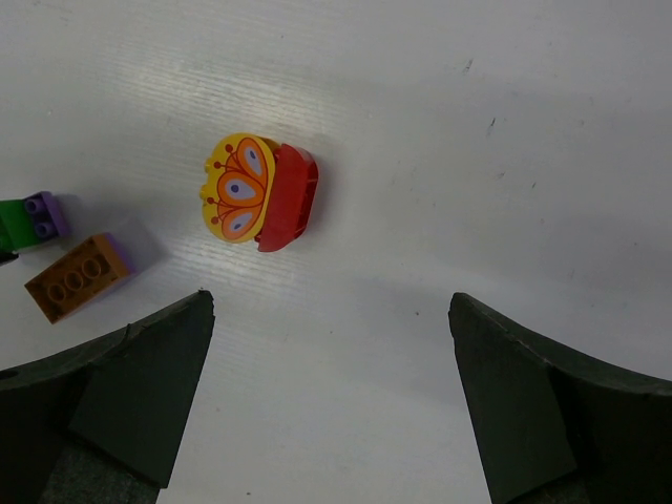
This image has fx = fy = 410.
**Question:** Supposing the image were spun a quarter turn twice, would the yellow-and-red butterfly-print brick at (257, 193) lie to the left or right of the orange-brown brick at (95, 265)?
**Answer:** Left

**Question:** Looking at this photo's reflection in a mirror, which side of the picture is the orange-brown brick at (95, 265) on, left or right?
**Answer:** Right

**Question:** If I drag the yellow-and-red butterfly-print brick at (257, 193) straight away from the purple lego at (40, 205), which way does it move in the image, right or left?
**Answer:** Right

